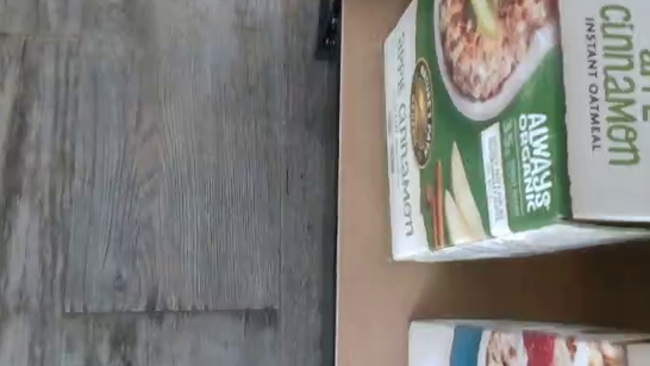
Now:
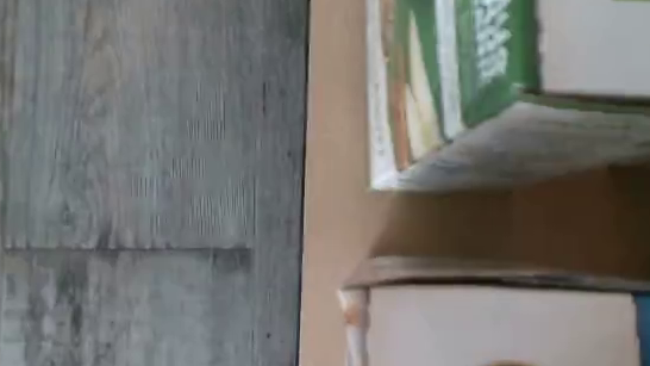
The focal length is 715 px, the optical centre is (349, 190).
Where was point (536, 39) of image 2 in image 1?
[568, 189]
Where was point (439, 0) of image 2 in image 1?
[485, 144]
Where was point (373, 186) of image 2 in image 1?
[395, 257]
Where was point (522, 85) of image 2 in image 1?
[560, 215]
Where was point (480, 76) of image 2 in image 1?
[528, 205]
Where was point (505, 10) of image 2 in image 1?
[547, 169]
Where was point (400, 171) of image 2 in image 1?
[433, 250]
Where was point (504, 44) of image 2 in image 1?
[547, 189]
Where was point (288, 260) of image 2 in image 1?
[309, 318]
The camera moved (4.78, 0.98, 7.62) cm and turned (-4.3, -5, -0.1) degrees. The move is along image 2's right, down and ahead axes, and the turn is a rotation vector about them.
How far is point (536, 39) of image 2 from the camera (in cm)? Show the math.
In image 1: (568, 189)
Lens distortion: small
Without the rotation = (568, 189) rotated by (4.3, 5, 0.1) degrees = (639, 135)
Disparity in x = 639 - 536 = 103 px
Pixels from centre = 639 - 349 = 290 px
Depth = (focal length * move right - pixels from centre * move ahead) / disparity = (715 * 4.78 - 290 * 7.62) / 103 = (3417.7 - 2209.8) / 103 = 1207.9 / 103 = 11.7 cm
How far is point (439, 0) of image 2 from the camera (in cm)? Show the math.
In image 1: (485, 144)
Lens distortion: small
Without the rotation = (485, 144) rotated by (4.3, 5, 0.1) degrees = (552, 88)
Disparity in x = 552 - 439 = 113 px
Pixels from centre = 552 - 349 = 203 px
Depth = (focal length * move right - pixels from centre * move ahead) / disparity = (715 * 4.78 - 203 * 7.62) / 113 = (3417.7 - 1546.86) / 113 = 1870.84 / 113 = 16.6 cm
